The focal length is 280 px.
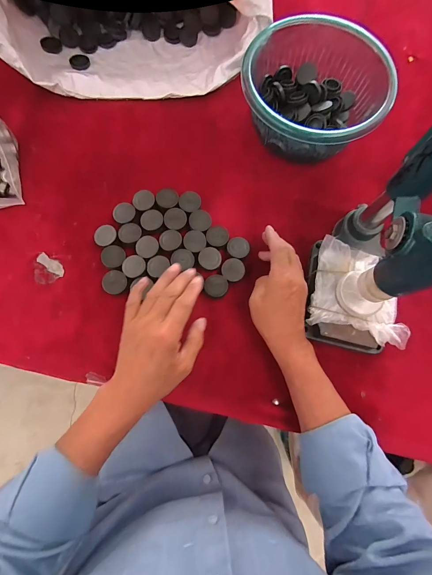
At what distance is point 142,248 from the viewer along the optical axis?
401 mm

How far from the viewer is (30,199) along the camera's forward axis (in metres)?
0.427

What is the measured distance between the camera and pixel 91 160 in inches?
17.45

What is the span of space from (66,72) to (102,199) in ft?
0.766

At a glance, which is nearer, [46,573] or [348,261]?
[46,573]

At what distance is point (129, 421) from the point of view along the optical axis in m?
0.298

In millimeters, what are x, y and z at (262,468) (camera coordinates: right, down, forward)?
(78, 306, 477)

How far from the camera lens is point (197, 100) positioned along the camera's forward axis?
479 millimetres

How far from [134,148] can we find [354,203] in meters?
0.352

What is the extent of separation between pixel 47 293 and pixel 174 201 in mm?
223

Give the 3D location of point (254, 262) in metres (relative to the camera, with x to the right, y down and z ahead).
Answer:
(0.056, -0.037, 0.412)

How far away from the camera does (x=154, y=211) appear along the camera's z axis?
0.414 metres

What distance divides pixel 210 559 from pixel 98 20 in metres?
0.787

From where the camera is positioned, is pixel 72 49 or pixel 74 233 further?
pixel 72 49

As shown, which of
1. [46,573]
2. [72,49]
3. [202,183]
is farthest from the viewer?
[72,49]

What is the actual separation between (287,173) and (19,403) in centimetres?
115.2

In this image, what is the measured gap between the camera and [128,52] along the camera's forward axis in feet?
1.643

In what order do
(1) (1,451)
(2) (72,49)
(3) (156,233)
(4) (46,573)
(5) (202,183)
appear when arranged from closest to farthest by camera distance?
(4) (46,573) → (3) (156,233) → (5) (202,183) → (2) (72,49) → (1) (1,451)

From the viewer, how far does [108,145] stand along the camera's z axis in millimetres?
449

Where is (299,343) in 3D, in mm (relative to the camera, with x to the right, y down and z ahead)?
(101, 67, 339)

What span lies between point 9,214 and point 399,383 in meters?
0.609

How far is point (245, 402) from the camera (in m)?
0.373

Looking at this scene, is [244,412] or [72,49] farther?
[72,49]
